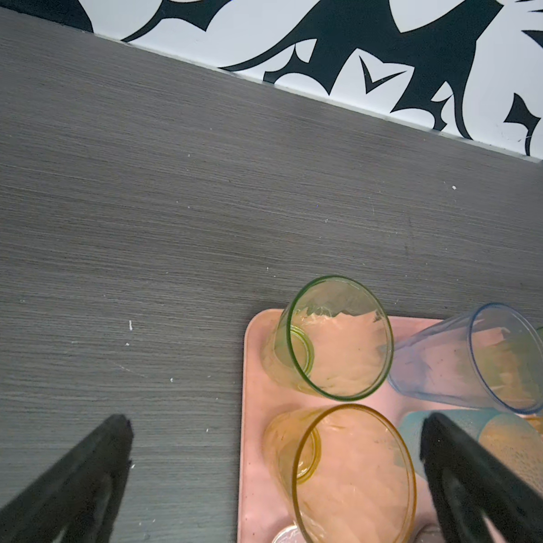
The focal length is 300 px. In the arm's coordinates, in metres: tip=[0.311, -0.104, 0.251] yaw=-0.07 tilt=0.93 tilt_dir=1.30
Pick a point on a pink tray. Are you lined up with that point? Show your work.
Pink tray: at (264, 515)
Where the gripper would land if lowered straight down: (207, 419)
Error right in the image: about 0.058 m
Error up in the image: about -0.076 m
Image right, in the arm's axes = (cos(yaw), sin(yaw)) = (cos(-0.07), sin(-0.07)) = (0.998, -0.070)
Image up, in the arm's axes = (-sin(yaw), cos(yaw)) = (0.070, 0.998)
Move = error right * image right + error up * image up = 0.058 * (0.998, -0.070) + (-0.076) * (0.070, 0.998) = (0.053, -0.080) m
New position = tip + move = (0.311, -0.104) + (0.053, -0.080) = (0.364, -0.184) m
Length of the move = sqrt(0.053^2 + (-0.080)^2) = 0.096 m
Lined up (within 0.02 m)? 0.096 >= 0.02, so no
